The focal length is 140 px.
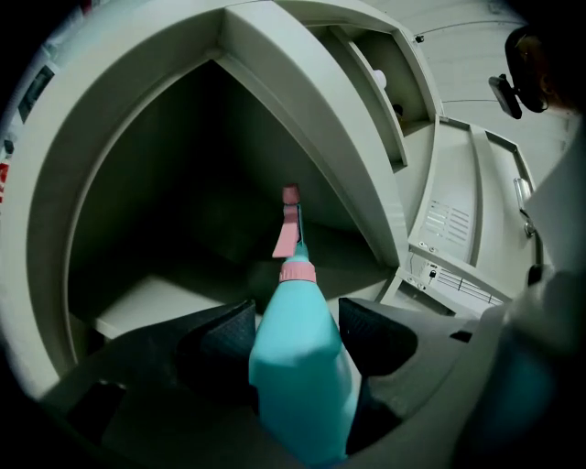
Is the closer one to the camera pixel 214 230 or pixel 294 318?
pixel 294 318

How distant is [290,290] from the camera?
86 millimetres

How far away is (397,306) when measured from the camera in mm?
137

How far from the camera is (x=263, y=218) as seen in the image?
18.30 inches

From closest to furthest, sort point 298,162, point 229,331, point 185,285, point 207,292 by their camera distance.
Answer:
1. point 229,331
2. point 298,162
3. point 185,285
4. point 207,292

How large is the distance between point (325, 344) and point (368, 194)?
0.093 metres

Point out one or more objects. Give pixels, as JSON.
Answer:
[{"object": "teal spray bottle", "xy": [298, 376]}, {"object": "pink nozzle", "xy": [289, 229]}]

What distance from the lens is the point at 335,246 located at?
253mm

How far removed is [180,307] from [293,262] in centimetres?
18.5

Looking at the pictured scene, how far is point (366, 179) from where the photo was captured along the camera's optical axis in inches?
2.83

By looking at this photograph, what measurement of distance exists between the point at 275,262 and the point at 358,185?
0.302 m

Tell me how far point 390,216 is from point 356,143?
64 millimetres

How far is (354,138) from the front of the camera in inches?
2.24

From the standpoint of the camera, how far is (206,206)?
1.219 ft

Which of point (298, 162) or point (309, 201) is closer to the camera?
point (298, 162)

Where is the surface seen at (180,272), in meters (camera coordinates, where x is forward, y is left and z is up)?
(0.211, 0.210, -0.073)

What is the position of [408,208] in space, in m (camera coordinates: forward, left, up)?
(0.189, -0.191, 0.041)

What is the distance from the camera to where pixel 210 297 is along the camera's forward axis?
0.210m
